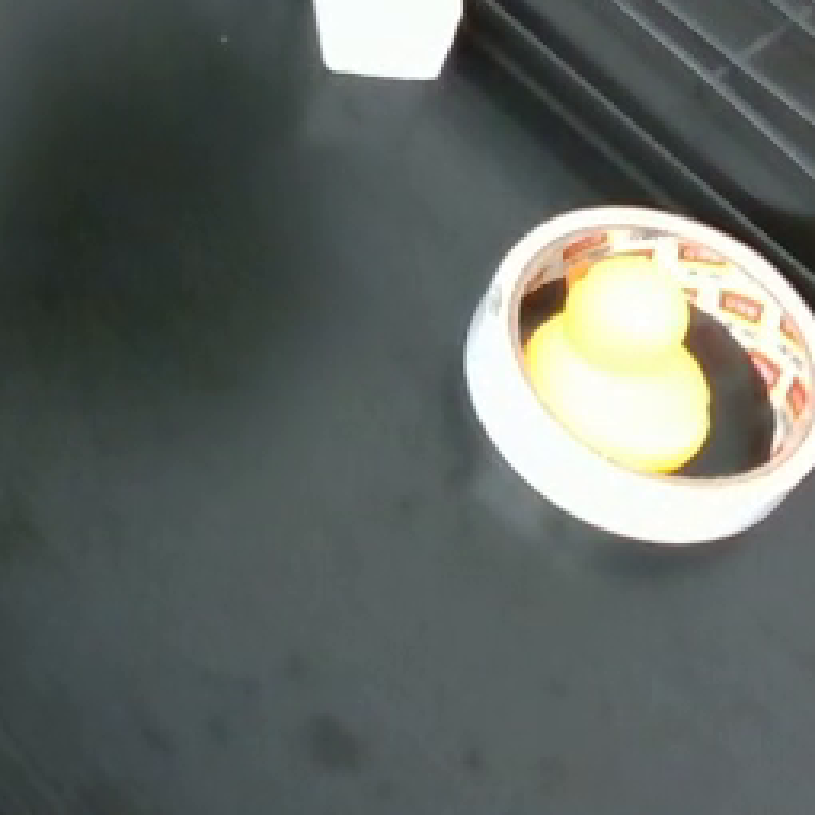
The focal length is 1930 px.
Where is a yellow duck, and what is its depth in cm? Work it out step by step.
Location: (615, 375)
Edge pixels: (566, 303), (702, 438)
Apparent span = √((702 - 566)² + (438 - 303)²) = 192 px
Actual span ≈ 5.0 cm
Depth = focal length · actual span / apparent span = 1930 · 5.0 / 192 = 50.3 cm
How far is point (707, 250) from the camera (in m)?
0.538
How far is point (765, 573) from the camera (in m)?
0.510
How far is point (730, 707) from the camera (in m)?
0.486
